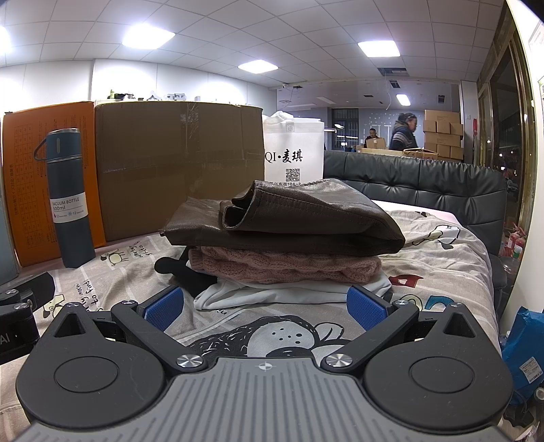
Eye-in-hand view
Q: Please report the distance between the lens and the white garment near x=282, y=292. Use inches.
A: I'd estimate 9.9 inches.
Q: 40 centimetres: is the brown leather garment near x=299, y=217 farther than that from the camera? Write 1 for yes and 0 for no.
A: 0
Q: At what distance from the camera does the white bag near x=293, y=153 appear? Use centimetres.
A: It's 73.1 centimetres away.
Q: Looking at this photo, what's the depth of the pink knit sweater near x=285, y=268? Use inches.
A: Looks like 9.8 inches.
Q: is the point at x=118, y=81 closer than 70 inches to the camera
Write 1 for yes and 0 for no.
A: 0
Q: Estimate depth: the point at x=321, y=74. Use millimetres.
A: 4424 millimetres, roughly.
